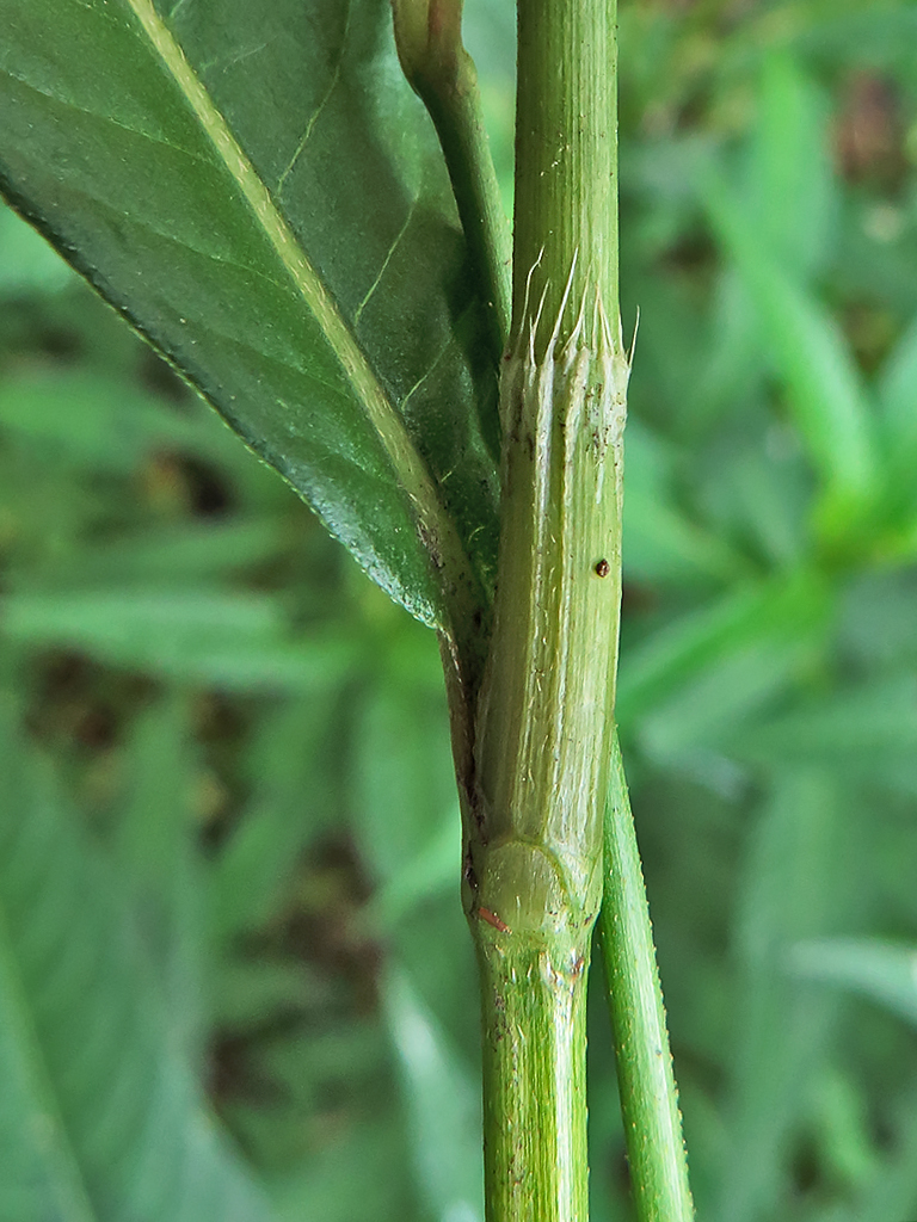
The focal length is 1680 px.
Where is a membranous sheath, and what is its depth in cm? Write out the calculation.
Location: (549, 634)
Edge pixels: (529, 927), (583, 307)
Size in pixels = √((583 − 529)² + (927 − 307)²) = 622 px
Physical size ≈ 1.8 cm
Depth = focal length × physical size / size in pixels = 1680 × 1.8 / 622 = 4.9 cm
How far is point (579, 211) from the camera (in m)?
0.047
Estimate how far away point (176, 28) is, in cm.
4.9
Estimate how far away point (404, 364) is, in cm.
5.1
